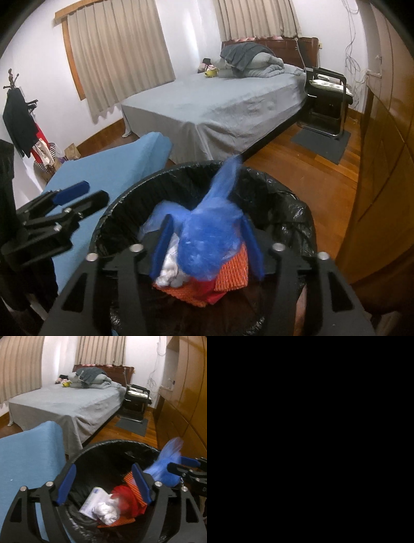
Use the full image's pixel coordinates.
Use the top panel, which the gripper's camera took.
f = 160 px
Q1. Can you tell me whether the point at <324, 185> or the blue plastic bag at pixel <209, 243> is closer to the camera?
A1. the blue plastic bag at pixel <209, 243>

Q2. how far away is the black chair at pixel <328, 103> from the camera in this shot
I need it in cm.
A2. about 132.5 centimetres

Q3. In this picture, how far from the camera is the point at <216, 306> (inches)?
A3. about 8.3 inches

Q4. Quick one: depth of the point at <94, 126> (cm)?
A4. about 200.4 centimetres

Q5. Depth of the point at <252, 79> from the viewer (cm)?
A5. about 127.5 centimetres

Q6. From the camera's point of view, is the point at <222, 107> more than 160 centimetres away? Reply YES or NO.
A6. NO

